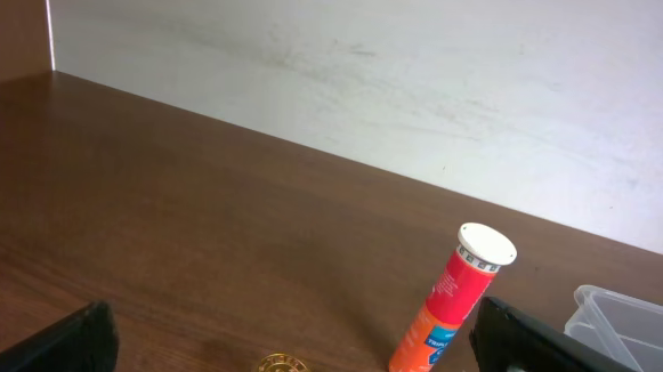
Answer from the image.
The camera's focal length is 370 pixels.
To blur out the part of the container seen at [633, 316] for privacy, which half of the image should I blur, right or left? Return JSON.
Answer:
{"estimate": "right"}
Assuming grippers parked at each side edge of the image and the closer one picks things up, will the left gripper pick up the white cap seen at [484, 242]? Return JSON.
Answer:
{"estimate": "no"}
